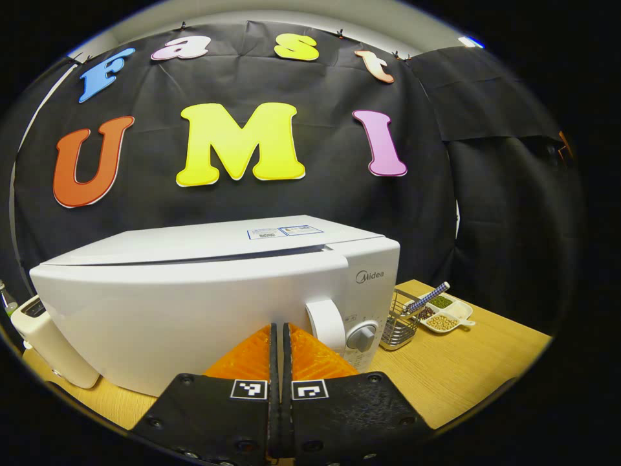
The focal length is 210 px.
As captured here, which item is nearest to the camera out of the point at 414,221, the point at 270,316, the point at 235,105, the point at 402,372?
the point at 270,316

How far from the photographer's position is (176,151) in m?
0.40

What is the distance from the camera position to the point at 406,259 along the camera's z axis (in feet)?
2.19

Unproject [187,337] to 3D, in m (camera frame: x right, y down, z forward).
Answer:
(-0.089, 0.088, 0.114)

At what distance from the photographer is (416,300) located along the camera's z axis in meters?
0.32

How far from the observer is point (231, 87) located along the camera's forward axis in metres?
0.43

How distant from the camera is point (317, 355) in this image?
0.313ft

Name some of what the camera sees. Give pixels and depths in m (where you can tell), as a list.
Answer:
- basket (398, 326): 0.310 m
- small bottle (7, 299)
- white microwave (211, 297): 0.117 m
- round knob (361, 336): 0.178 m
- dish (442, 314): 0.376 m
- white appliance (55, 346)

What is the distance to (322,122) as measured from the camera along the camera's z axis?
0.55 metres

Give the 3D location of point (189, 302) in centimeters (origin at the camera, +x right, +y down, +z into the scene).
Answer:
(-7.9, 5.3, 11.2)

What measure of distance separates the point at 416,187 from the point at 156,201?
80.1 centimetres

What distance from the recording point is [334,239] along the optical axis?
0.19 metres

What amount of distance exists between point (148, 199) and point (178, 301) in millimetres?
435

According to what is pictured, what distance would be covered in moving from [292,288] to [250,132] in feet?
1.69

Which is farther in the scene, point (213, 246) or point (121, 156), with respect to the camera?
point (121, 156)

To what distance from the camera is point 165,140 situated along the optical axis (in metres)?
0.38

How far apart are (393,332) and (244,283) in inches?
11.93

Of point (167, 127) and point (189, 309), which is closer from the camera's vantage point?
point (189, 309)
